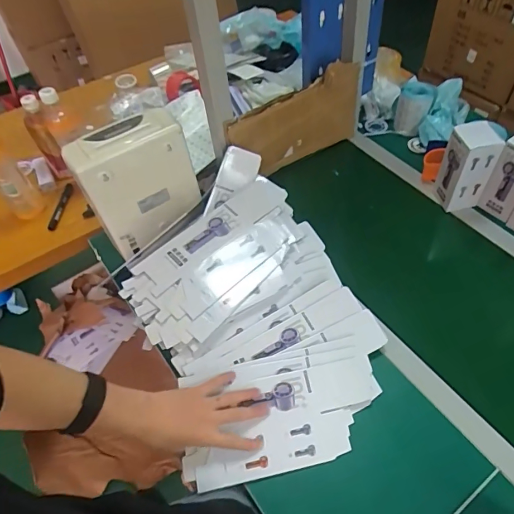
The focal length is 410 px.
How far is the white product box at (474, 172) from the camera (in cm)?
84.3
